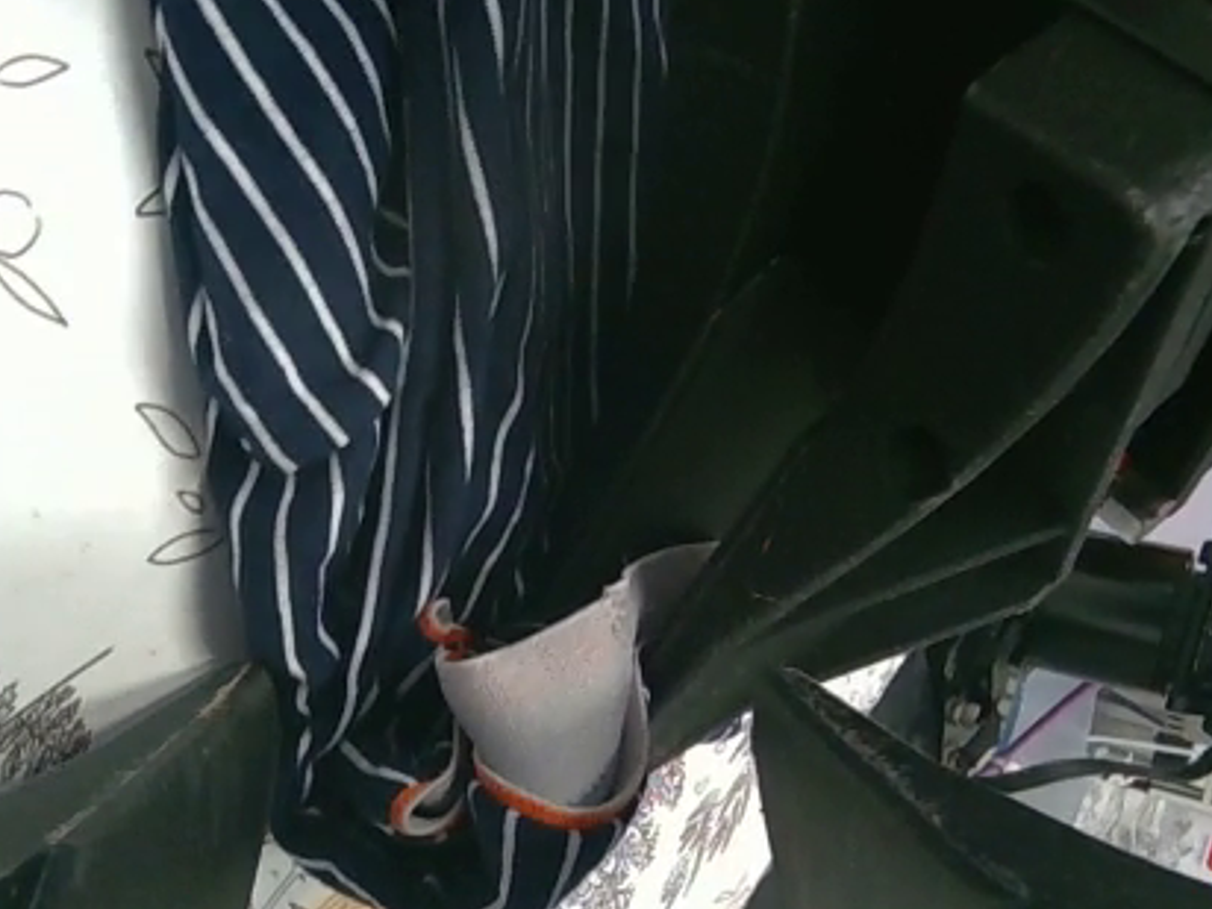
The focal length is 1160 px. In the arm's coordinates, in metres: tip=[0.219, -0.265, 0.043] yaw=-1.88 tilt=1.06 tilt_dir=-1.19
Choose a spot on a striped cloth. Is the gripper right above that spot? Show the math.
Striped cloth: pixel (410, 25)
Where the gripper would land: (510, 691)
Error right in the picture ≈ -0.002 m
Error up in the picture ≈ 0.080 m
Picture right, in the arm's axes = (cos(yaw), sin(yaw)) = (cos(-1.88), sin(-1.88)) = (-0.304, -0.953)
Picture up, in the arm's axes = (-sin(yaw), cos(yaw)) = (0.953, -0.304)
Move = error right × picture right + error up × picture up = -0.002 × (-0.304, -0.953) + 0.080 × (0.953, -0.304) = (0.077, -0.022) m
Goal = tip + move = (0.219, -0.265) + (0.077, -0.022) = (0.296, -0.287) m
Distance to move = √(0.077² + (-0.022)²) = 0.080 m
Lined up (within 0.02 m)? 0.080 ≥ 0.02, so no
